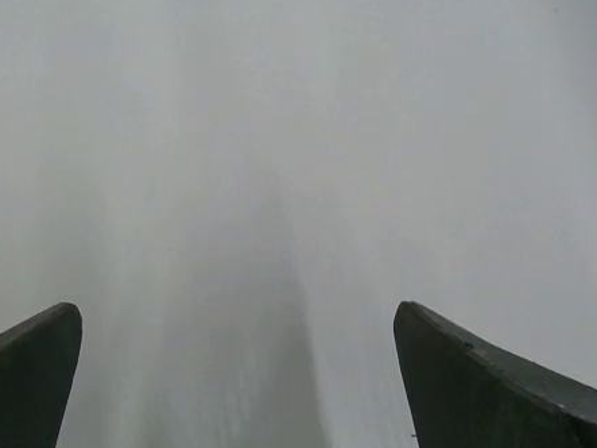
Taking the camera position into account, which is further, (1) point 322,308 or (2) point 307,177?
(2) point 307,177

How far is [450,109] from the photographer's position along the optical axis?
0.266 m

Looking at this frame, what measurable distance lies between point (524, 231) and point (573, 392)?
0.558 ft

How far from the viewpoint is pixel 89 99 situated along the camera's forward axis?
0.219 metres

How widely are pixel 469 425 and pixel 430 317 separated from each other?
0.111 ft

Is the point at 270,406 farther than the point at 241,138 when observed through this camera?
No

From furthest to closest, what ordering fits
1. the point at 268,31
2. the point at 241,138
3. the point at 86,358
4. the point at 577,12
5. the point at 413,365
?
1. the point at 577,12
2. the point at 268,31
3. the point at 241,138
4. the point at 86,358
5. the point at 413,365

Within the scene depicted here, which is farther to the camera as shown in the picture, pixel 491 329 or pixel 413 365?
pixel 491 329

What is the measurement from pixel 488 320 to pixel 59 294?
172 mm

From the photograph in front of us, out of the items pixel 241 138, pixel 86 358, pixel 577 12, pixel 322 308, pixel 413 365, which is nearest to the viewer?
pixel 413 365

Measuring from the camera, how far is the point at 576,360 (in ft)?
0.755

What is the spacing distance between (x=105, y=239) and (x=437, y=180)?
0.148m

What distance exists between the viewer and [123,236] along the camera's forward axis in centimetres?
20.0

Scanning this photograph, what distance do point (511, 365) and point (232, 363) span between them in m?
0.113

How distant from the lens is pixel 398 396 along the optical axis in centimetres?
20.4

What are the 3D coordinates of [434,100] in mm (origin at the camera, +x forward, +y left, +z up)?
(265, -65, 60)

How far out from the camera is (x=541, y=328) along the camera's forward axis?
9.12 inches

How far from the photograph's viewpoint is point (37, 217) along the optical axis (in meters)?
0.194

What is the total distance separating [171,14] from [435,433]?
0.696ft

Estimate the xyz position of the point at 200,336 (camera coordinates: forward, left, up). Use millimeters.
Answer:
(193, 37, -42)

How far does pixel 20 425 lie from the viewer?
0.103 m

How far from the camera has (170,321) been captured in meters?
0.192

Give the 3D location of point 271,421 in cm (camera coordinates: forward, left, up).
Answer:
(18.8, 1.0, -7.1)
